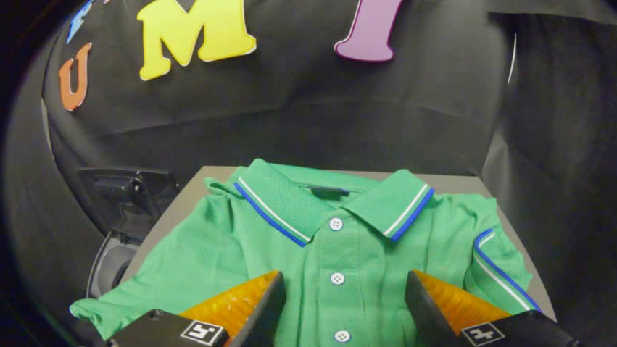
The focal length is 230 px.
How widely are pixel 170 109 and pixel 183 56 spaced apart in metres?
0.186

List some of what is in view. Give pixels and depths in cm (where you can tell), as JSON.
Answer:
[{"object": "grey bench", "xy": [209, 177]}, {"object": "green short-sleeved polo shirt", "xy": [344, 298], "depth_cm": 11.8}]

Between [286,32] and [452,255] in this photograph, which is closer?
[452,255]

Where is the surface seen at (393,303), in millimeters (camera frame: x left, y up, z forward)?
(-49, -93, 116)

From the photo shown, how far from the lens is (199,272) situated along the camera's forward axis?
0.141 metres

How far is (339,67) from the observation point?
1.678 feet

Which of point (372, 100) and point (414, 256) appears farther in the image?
point (372, 100)

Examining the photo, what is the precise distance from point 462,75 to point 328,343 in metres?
0.659

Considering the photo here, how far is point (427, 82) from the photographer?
1.637 feet

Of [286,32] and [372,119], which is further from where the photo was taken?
[372,119]

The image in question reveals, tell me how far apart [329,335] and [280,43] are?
59.9 centimetres

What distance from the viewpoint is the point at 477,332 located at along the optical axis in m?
0.047

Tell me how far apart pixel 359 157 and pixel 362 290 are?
0.560 m

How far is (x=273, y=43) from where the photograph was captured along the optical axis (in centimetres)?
47.5

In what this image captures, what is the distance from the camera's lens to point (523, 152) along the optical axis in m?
0.364

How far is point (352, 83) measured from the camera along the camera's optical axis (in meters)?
0.537

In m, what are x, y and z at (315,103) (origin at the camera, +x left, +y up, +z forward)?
(-0.011, 0.205, 0.578)

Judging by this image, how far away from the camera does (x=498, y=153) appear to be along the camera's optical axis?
44.5 centimetres
